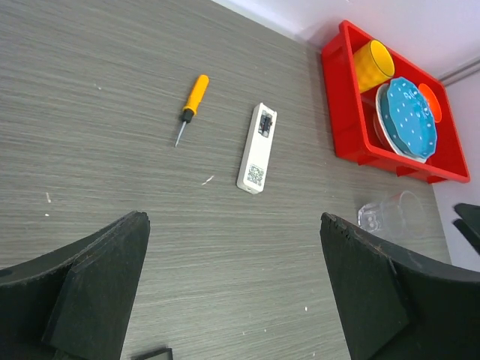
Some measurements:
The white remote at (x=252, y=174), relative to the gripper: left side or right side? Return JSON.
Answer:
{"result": "right"}
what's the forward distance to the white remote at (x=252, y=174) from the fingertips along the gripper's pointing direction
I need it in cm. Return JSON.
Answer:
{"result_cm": 19.5}
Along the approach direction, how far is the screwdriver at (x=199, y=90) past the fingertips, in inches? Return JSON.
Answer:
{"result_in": 11.1}
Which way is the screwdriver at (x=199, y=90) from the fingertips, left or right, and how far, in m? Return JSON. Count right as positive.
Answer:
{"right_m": -0.053}
